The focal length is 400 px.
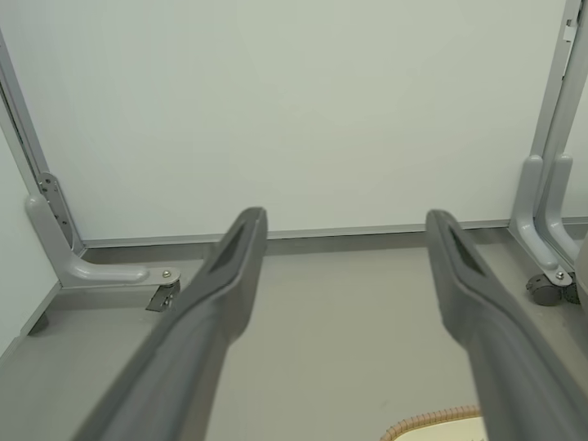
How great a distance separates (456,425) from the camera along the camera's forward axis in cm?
45.3

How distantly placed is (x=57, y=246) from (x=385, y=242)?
0.71 meters

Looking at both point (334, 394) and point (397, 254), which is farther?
point (397, 254)

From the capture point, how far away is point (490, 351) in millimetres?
75

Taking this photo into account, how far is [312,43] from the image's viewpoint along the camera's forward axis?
71.5 centimetres

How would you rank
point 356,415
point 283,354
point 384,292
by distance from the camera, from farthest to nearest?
point 384,292
point 283,354
point 356,415

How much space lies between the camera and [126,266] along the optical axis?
0.84m

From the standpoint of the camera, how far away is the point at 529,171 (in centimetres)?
82.3

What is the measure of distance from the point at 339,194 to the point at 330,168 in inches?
2.57

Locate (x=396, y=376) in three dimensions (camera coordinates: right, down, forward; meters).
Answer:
(0.178, 0.272, 0.670)

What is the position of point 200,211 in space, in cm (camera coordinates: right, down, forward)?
(-20.1, -2.0, 89.6)

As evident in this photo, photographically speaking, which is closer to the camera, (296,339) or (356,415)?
(356,415)

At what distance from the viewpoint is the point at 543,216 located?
86.3 centimetres

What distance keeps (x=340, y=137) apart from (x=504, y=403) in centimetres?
76.5

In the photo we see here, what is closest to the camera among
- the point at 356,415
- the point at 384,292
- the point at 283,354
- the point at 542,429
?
the point at 542,429

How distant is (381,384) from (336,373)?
0.08 metres

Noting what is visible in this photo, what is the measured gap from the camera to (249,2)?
684 mm

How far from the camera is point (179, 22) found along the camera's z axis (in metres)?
0.70

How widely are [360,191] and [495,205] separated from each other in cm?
32.0

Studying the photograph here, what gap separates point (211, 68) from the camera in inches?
29.19

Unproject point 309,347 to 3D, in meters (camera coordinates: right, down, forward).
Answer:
(0.029, 0.238, 0.741)

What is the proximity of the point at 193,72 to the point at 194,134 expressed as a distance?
0.12 meters

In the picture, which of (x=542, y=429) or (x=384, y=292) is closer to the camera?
(x=542, y=429)
